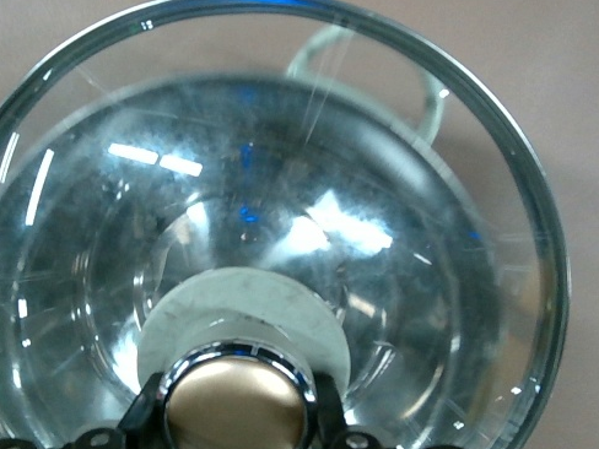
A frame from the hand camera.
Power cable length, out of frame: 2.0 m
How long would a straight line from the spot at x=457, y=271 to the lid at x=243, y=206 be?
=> about 10.1 cm
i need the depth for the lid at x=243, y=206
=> about 22.2 cm
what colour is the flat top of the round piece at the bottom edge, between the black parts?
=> It's a gold or tan colour.
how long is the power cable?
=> The power cable is 2.0 m long.
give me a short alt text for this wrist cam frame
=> A clear glass lid over a shiny metal pot, seen from above with black gripper parts at the bottom edge.
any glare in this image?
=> Yes, there are several bright white reflections on the glass and the shiny metal.
